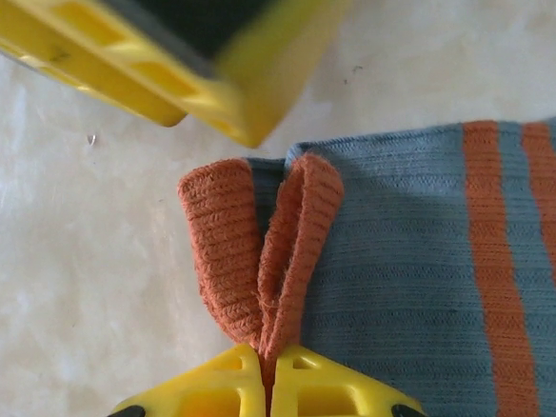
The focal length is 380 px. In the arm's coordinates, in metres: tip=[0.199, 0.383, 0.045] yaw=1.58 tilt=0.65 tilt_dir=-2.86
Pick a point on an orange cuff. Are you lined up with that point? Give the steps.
Orange cuff: pixel (242, 249)
Spot straight below the gripper: (283, 346)
Gap right in the picture ≈ -0.006 m
Gap up in the picture ≈ 0.029 m
Picture right, in the arm's axes = (cos(yaw), sin(yaw)) = (cos(1.58), sin(1.58)) = (-0.009, 1.000)
Picture up, in the arm's axes = (-sin(yaw), cos(yaw)) = (-1.000, -0.009)
Move = gap right × picture right + gap up × picture up = -0.006 × (-0.009, 1.000) + 0.029 × (-1.000, -0.009) = (-0.029, -0.006) m
Goal = tip + move = (0.199, 0.383) + (-0.029, -0.006) = (0.170, 0.377) m
Distance to move = √((-0.029)² + (-0.006)²) = 0.030 m
Lined up (within 0.02 m)? 0.030 ≥ 0.02, so no
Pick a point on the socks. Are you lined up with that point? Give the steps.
Socks: pixel (404, 278)
Spot straight below the gripper: (283, 346)
Gap right in the picture ≈ 0.039 m
Gap up in the picture ≈ 0.022 m
Picture right, in the arm's axes = (cos(yaw), sin(yaw)) = (cos(1.58), sin(1.58)) = (-0.009, 1.000)
Picture up, in the arm's axes = (-sin(yaw), cos(yaw)) = (-1.000, -0.009)
Move = gap right × picture right + gap up × picture up = 0.039 × (-0.009, 1.000) + 0.022 × (-1.000, -0.009) = (-0.022, 0.039) m
Goal = tip + move = (0.199, 0.383) + (-0.022, 0.039) = (0.177, 0.422) m
Distance to move = √((-0.022)² + 0.039²) = 0.045 m
Lined up (within 0.02 m)? 0.045 ≥ 0.02, so no
